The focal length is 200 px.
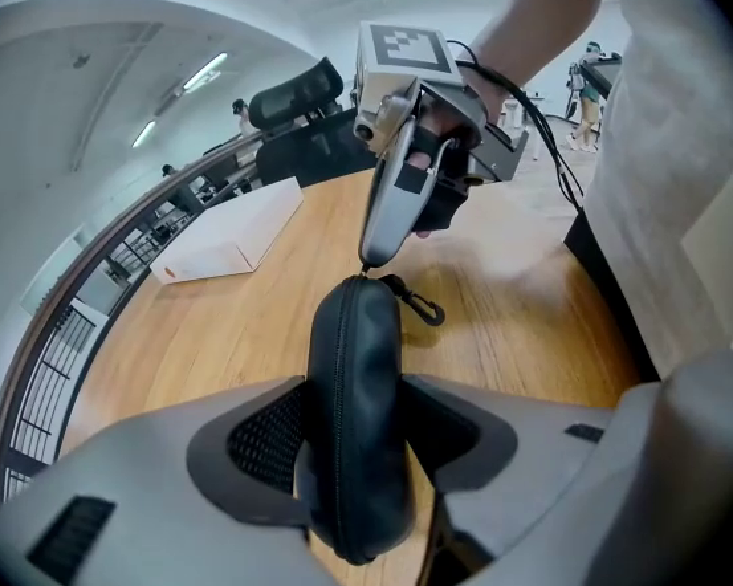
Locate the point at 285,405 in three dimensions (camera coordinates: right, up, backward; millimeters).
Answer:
(-38, -55, -86)

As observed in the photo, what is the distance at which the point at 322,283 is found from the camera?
0.228 meters

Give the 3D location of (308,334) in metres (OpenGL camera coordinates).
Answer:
(-0.056, -0.041, -0.187)

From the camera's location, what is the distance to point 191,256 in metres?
0.269

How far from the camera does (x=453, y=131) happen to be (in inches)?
4.54

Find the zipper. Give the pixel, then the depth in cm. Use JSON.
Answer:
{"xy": [338, 432], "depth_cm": 8.4}

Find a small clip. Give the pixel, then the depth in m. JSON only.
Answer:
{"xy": [423, 310], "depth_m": 0.163}

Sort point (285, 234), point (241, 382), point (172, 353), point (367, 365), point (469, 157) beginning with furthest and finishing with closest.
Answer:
point (285, 234) > point (172, 353) > point (241, 382) > point (469, 157) > point (367, 365)

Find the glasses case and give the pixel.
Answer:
(354,340)

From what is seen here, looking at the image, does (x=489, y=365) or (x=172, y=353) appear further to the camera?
(x=172, y=353)

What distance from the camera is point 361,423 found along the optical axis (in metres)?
0.086

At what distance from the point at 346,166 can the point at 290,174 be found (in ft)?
0.709

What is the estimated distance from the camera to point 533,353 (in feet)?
0.413

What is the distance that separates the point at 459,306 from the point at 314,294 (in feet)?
0.485

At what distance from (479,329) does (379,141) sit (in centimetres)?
18.3

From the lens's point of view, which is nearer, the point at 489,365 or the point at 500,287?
the point at 489,365

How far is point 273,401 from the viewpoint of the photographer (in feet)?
0.259

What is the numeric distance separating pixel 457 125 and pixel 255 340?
26.5cm

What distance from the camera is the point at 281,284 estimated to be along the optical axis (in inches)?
9.61

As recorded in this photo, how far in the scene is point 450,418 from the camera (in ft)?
0.240
